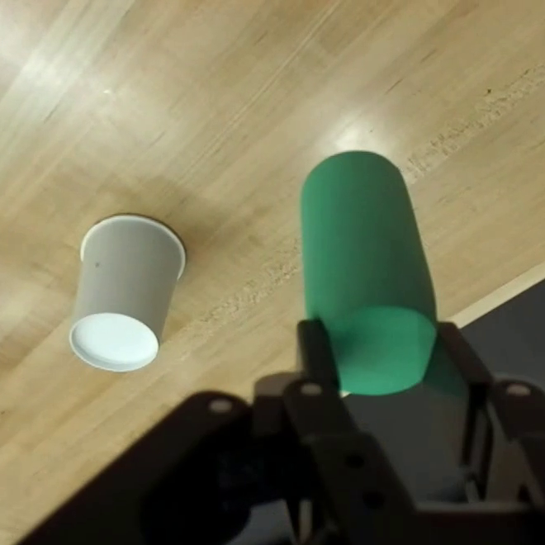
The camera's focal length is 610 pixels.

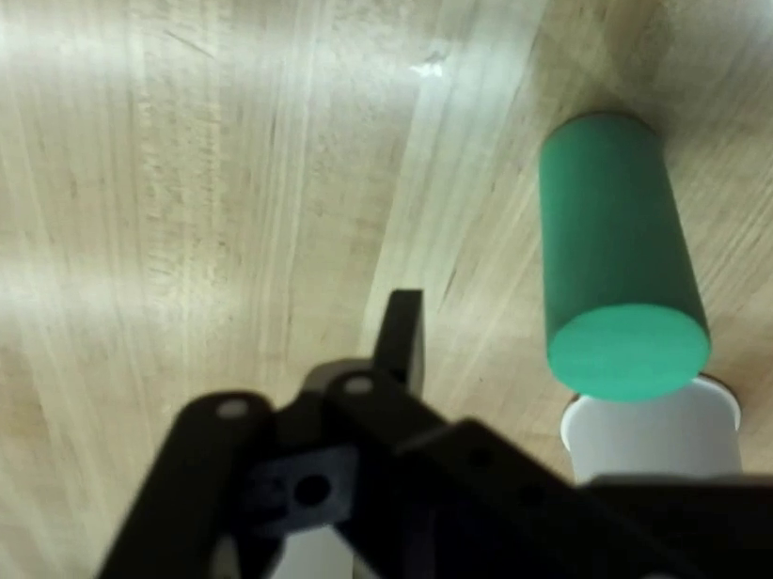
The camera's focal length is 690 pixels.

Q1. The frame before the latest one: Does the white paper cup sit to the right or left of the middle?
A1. left

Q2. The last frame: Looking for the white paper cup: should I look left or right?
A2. right

